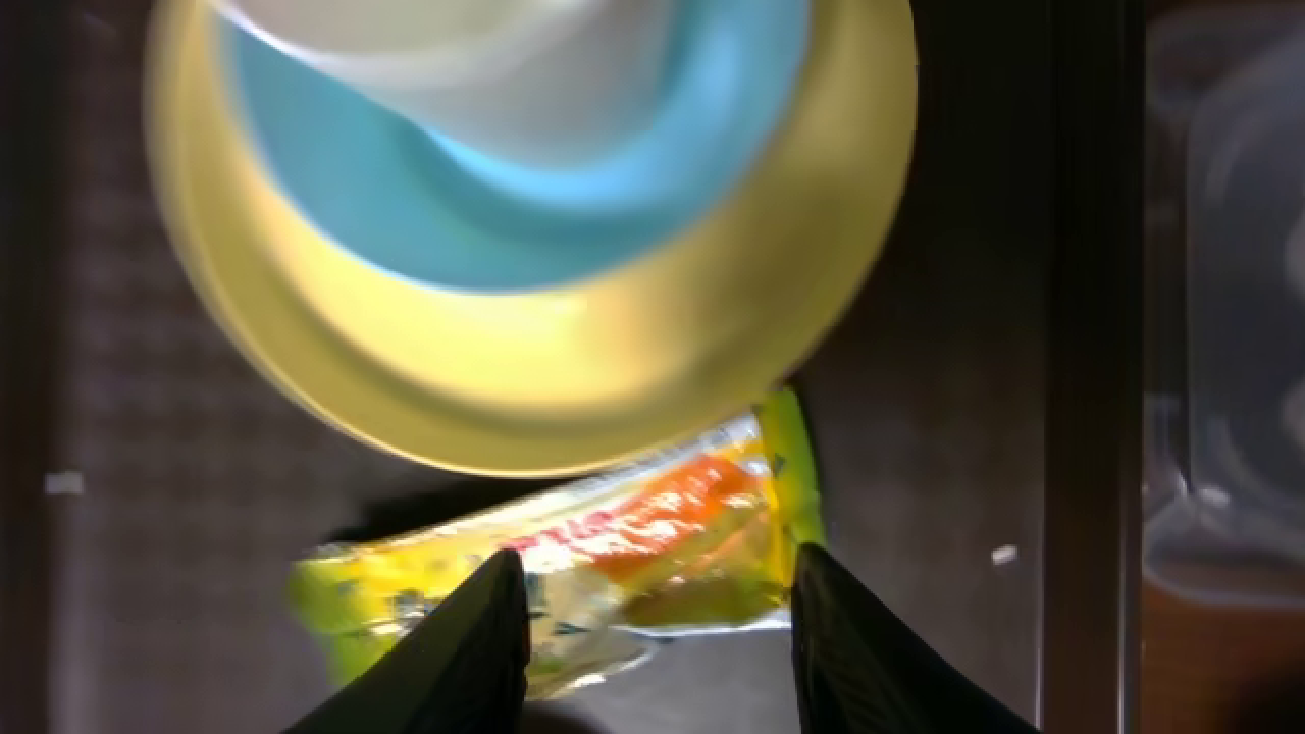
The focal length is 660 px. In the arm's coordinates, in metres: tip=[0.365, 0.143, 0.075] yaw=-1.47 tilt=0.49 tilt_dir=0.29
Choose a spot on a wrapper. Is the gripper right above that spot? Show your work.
Wrapper: pixel (614, 535)
Where the gripper would land: (673, 521)
Error right in the picture ≈ -0.014 m
Error up in the picture ≈ -0.004 m
Picture right, in the arm's axes = (cos(yaw), sin(yaw)) = (cos(-1.47), sin(-1.47)) = (0.101, -0.995)
Picture up, in the arm's axes = (-sin(yaw), cos(yaw)) = (0.995, 0.101)
Move = error right × picture right + error up × picture up = -0.014 × (0.101, -0.995) + (-0.004) × (0.995, 0.101) = (-0.005, 0.014) m
New position = tip + move = (0.365, 0.143) + (-0.005, 0.014) = (0.360, 0.157) m
Length of the move = √((-0.005)² + 0.014²) = 0.015 m
Lined up (within 0.02 m)? 0.015 < 0.02, so yes
